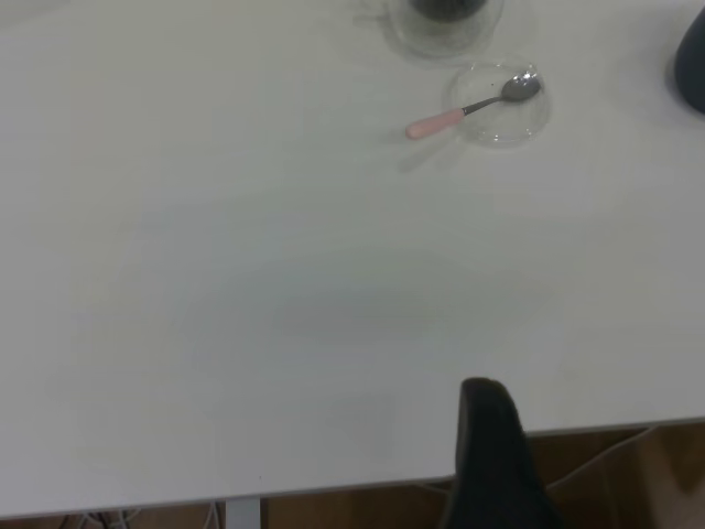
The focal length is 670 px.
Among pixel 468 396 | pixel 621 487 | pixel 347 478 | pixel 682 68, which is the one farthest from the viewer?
pixel 621 487

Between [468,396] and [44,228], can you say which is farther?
[44,228]

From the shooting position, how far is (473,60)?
1.968 ft

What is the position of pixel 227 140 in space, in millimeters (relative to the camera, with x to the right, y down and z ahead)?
(-112, -112, 572)

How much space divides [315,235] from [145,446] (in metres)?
0.198

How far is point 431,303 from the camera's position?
50.6cm

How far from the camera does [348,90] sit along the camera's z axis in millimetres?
591

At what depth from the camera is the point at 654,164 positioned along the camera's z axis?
549 mm

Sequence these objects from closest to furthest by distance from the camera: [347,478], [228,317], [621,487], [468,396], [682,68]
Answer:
[468,396]
[347,478]
[228,317]
[682,68]
[621,487]

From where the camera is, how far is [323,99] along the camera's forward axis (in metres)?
0.588

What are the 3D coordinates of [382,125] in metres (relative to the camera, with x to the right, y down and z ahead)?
(0.019, -0.125, 0.575)

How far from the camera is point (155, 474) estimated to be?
1.508ft

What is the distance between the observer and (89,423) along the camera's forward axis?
475mm

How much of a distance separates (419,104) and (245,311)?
23.5 cm

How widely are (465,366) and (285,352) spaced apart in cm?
13.0

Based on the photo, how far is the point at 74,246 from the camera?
21.01 inches

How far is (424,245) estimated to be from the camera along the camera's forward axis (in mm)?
526

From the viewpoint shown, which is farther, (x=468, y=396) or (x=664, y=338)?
(x=664, y=338)

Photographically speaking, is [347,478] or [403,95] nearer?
[347,478]

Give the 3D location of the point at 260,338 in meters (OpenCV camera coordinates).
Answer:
(-0.073, 0.049, 0.498)

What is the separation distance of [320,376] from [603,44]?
386 mm

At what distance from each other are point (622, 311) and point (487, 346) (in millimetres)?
104

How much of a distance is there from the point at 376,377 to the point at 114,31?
406mm
